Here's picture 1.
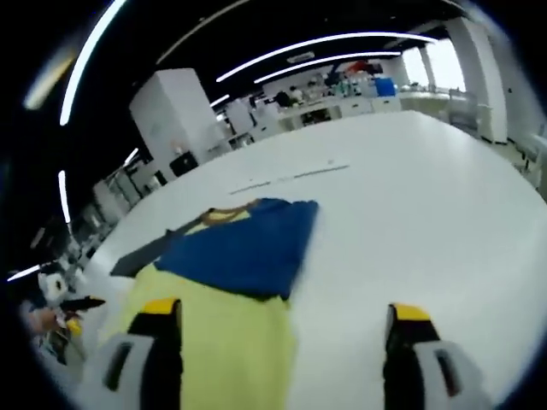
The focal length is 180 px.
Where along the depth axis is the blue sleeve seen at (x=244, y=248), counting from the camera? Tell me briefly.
Roughly 9.3 inches.
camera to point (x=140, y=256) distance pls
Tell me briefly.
14.6 inches, roughly.
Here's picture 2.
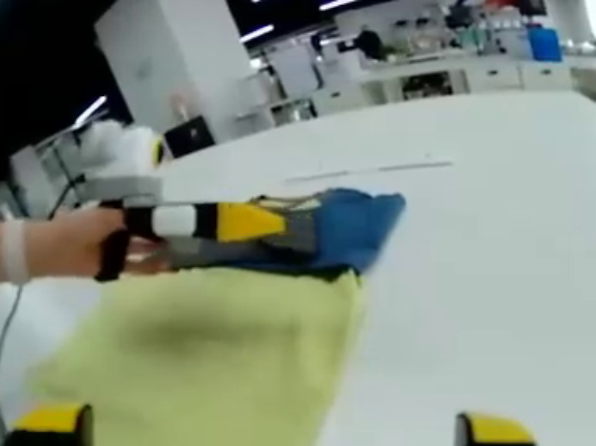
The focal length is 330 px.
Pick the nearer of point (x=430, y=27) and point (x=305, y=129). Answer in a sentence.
Pretty sure it's point (x=305, y=129).
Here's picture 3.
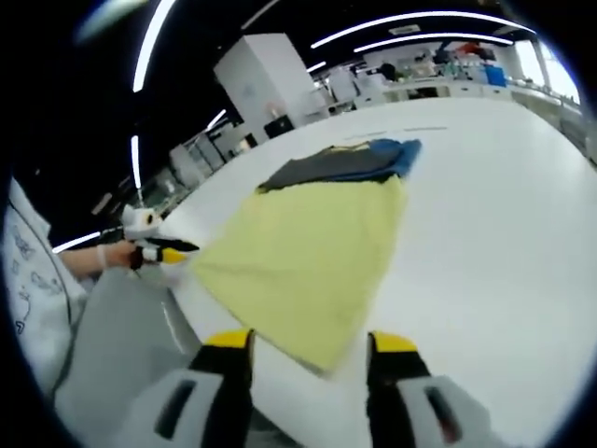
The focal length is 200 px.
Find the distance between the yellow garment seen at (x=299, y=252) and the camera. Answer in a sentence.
I'd say 9.2 inches.
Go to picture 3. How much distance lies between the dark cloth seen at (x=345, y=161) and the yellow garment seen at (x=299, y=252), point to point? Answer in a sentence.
I get 9.2 inches.
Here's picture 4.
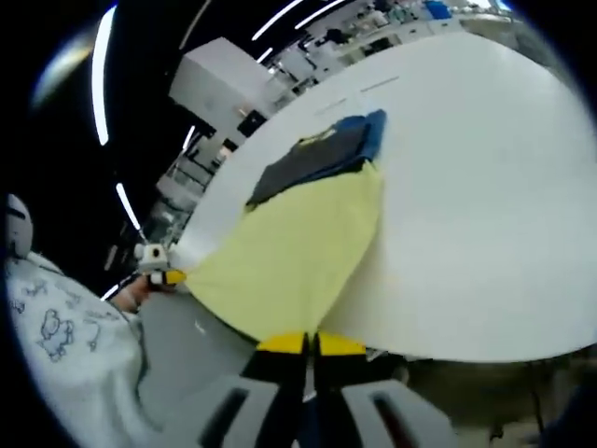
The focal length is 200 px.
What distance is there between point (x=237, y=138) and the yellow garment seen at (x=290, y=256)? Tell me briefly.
130.9 inches
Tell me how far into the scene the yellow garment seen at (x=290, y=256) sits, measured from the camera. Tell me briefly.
7.5 inches or so.
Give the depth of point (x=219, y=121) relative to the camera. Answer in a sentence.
The depth is 99.4 inches.
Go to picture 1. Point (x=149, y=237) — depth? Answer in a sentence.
The depth is 18.1 inches.
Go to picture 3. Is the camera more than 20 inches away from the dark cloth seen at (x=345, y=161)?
No.
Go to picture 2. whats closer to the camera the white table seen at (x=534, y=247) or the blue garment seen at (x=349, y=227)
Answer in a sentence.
The white table sits closer.
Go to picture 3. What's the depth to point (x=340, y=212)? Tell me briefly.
Looks like 9.9 inches.
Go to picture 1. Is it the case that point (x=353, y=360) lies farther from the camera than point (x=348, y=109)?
No.
